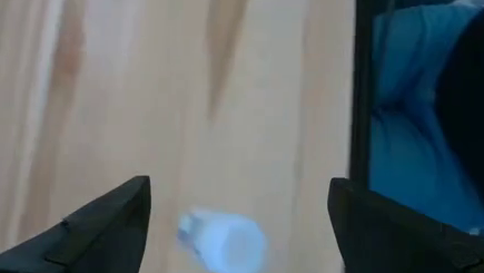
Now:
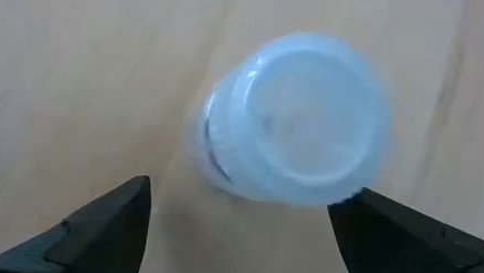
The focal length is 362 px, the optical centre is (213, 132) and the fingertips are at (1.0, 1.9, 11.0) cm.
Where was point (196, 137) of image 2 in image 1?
[185, 241]
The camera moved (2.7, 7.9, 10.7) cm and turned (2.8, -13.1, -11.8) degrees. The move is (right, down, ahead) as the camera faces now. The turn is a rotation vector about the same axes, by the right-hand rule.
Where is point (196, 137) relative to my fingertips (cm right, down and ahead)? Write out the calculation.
In image 1: (185, 241)
Lens distortion: small
Without the rotation = (185, 241) rotated by (-2.8, 13.1, 11.8) degrees = (244, 261)
Parallax in y = 261 − 137 = 124 px
Pixels from centre = 261 − 132 = 129 px
Depth = (focal length × move down − pixels from centre × move ahead) / parallax = (362 × 7.9 − 129 × 10.7) / 124 = (2859.8 − 1380.3) / 124 = 1479.5 / 124 = 11.9 cm
Right of the camera = (x − centre x) × depth / focal length = (196 − 213) × 11.9 / 362 = -0.6 cm
Down from the camera = (y − centre y) × depth / focal length = (137 − 132) × 11.9 / 362 = 0.2 cm
From the fingertips = (right, down, depth) − fingertips = (-0.6, 0.2, 11.9) − (1.0, 1.9, 11.0) = (-1.6, -1.7, 0.9) cm
Is that point where the fingertips would close? maybe
